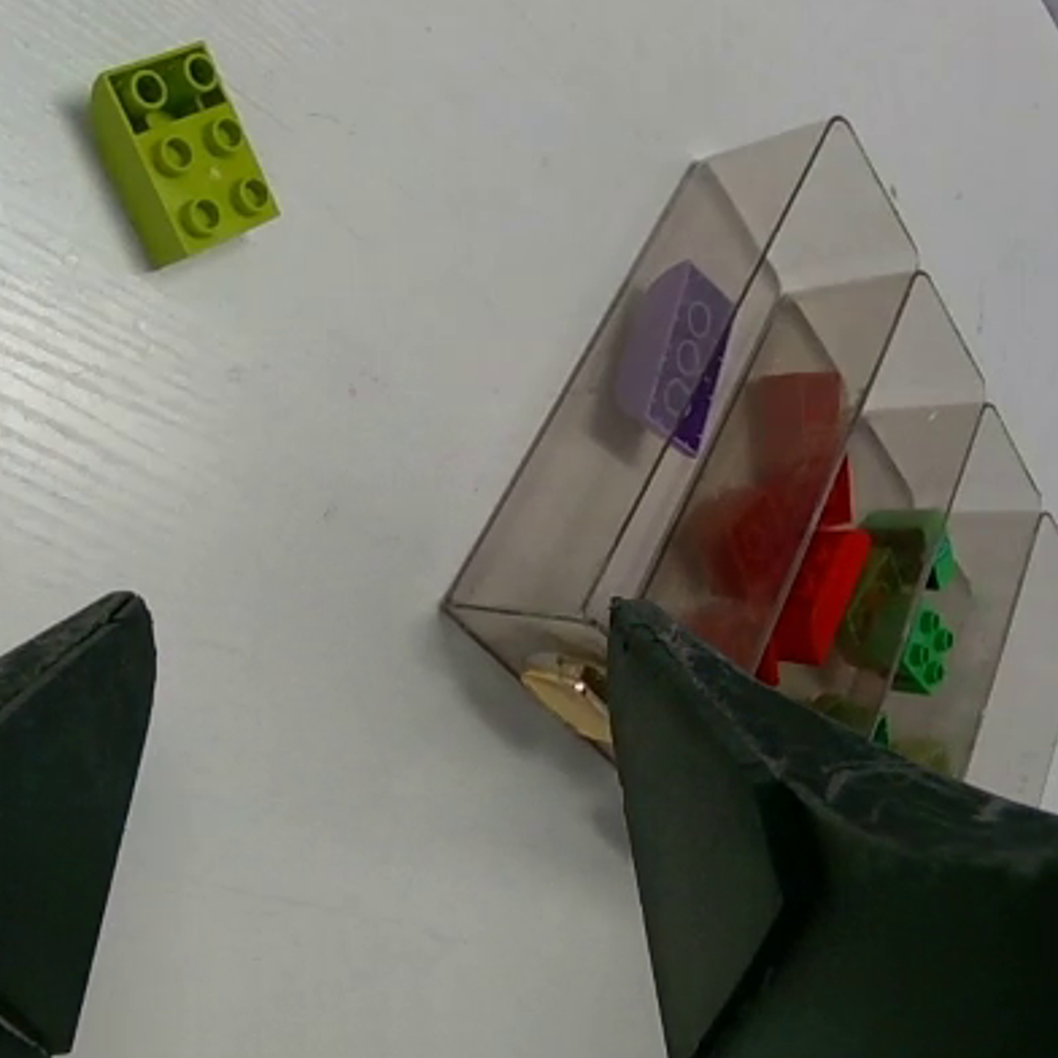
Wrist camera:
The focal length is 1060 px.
**Question:** Can you estimate how wide the small yellow-green studded plastic brick at (x=174, y=147) actually is in centimetres?
**Answer:** around 3.6 cm

**Question:** In this picture, how far from the camera is the purple plastic brick at (x=670, y=363) in centimetres?
**Answer:** around 37.6 cm

